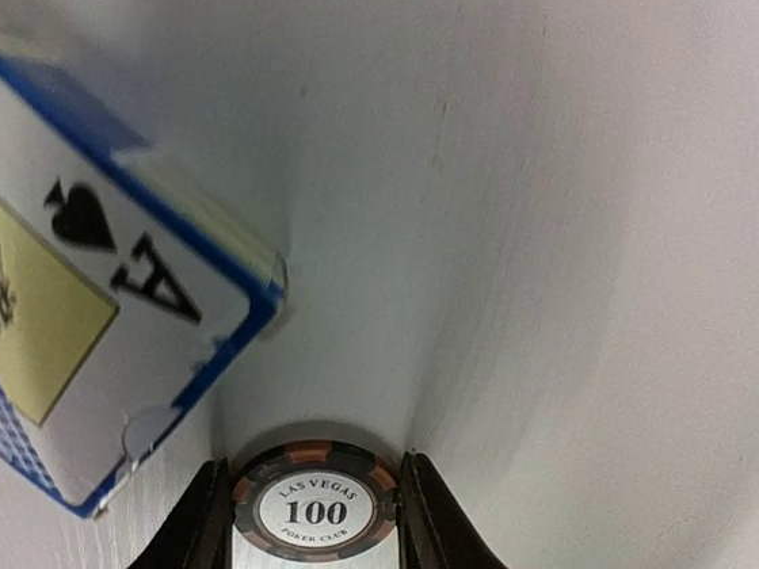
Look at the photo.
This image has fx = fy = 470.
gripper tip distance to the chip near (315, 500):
0.4 centimetres
